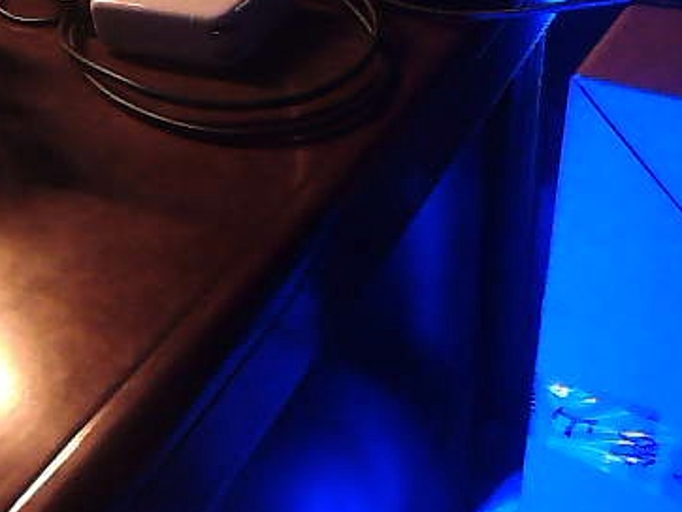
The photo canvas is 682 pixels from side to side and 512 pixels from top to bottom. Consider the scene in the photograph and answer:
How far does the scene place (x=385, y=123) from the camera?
36.6 cm

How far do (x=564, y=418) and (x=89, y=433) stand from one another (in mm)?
257

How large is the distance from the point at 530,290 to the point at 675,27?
564 mm

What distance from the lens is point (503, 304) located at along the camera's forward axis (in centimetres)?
89.4

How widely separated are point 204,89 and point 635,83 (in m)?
0.19

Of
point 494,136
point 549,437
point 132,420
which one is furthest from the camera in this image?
point 494,136

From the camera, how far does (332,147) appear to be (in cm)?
35.3

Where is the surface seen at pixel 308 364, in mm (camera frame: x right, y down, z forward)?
(-12, 41, 326)

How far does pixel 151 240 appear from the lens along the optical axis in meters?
0.31

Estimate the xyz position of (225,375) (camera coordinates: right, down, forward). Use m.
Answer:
(-0.037, 0.038, 0.275)

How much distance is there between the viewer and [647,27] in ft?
1.14

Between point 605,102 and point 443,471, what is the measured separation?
63.8cm

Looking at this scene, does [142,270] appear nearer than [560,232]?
Yes

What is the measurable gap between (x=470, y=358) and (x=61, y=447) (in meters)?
0.71

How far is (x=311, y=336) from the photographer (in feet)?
1.07

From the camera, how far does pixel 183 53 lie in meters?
0.41

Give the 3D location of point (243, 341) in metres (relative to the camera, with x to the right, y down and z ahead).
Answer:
(-0.032, 0.028, 0.282)

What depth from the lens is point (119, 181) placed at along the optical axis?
345 mm

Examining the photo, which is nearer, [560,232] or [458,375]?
[560,232]

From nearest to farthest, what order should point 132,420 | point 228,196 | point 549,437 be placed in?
point 132,420
point 228,196
point 549,437

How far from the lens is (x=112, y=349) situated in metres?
0.27

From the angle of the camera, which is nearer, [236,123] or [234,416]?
[234,416]

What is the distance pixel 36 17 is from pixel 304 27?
0.485 feet
